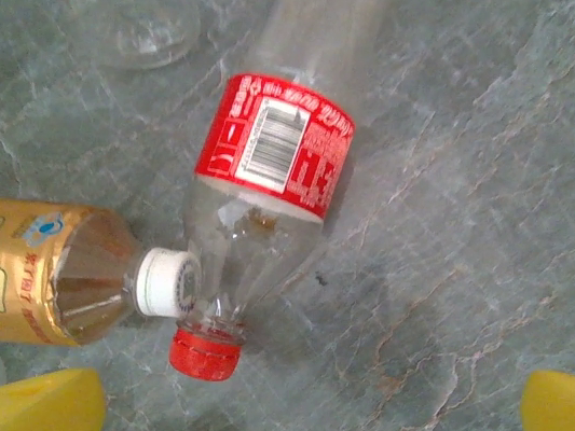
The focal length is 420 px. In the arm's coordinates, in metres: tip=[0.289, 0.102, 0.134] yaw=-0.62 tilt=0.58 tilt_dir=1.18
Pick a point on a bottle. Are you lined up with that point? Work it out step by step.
Bottle: at (281, 135)
Going straight down, the gripper lands at: (347, 328)
Error right in the image ≈ -0.021 m
Error up in the image ≈ 0.081 m
Image right, in the arm's axes = (cos(yaw), sin(yaw)) = (cos(-0.62), sin(-0.62)) = (0.814, -0.581)
Image up, in the arm's axes = (-sin(yaw), cos(yaw)) = (0.581, 0.814)
Move = error right * image right + error up * image up = -0.021 * (0.814, -0.581) + 0.081 * (0.581, 0.814) = (0.030, 0.078) m
Target = tip + move = (0.289, 0.102) + (0.030, 0.078) = (0.319, 0.180) m
Distance to move = sqrt(0.030^2 + 0.078^2) = 0.084 m
Lined up (within 0.02 m)? 0.084 >= 0.02, so no
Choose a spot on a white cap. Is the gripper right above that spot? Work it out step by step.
White cap: at (168, 273)
Going straight down, the gripper lands at: (347, 328)
Error right in the image ≈ -0.072 m
Error up in the image ≈ 0.027 m
Image right, in the arm's axes = (cos(yaw), sin(yaw)) = (cos(-0.62), sin(-0.62)) = (0.814, -0.581)
Image up, in the arm's axes = (-sin(yaw), cos(yaw)) = (0.581, 0.814)
Move = error right * image right + error up * image up = -0.072 * (0.814, -0.581) + 0.027 * (0.581, 0.814) = (-0.043, 0.064) m
Target = tip + move = (0.289, 0.102) + (-0.043, 0.064) = (0.246, 0.166) m
Distance to move = sqrt((-0.043)^2 + 0.064^2) = 0.077 m
Lined up (within 0.02 m)? 0.077 >= 0.02, so no
